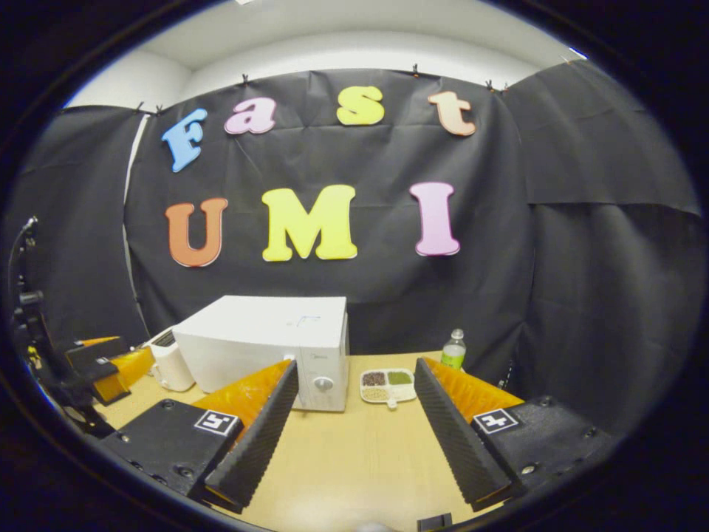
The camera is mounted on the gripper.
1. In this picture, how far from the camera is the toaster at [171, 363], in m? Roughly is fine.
about 0.44m
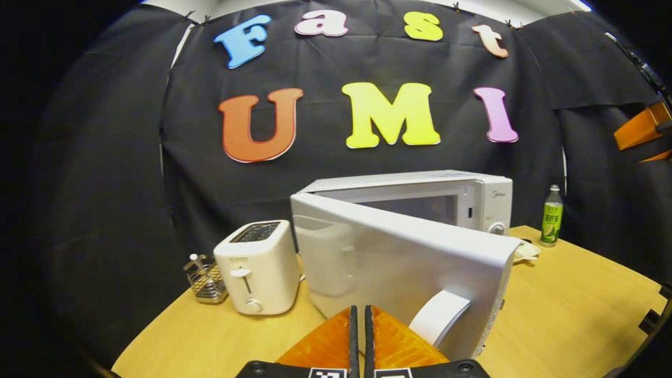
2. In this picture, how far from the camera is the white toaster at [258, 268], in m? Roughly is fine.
about 0.36m
